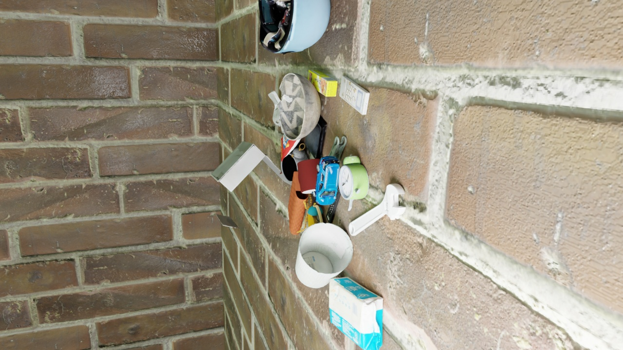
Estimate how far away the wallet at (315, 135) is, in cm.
125.2
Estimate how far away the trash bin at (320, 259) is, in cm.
114.3
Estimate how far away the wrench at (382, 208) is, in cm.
96.2
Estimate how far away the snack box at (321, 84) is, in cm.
117.7
